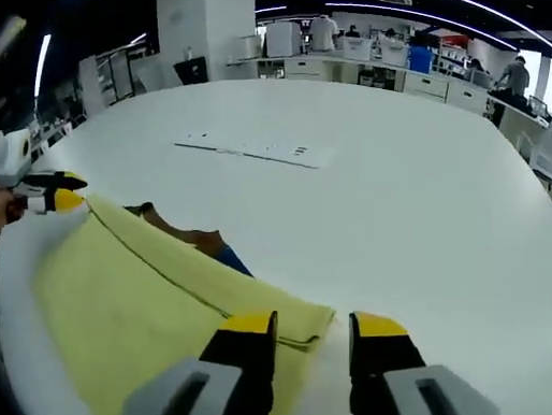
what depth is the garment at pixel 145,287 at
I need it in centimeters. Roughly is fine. ~17 cm
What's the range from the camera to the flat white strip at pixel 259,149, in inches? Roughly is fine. ~13 in
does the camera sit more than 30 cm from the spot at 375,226 No
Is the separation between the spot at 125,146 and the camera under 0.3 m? No
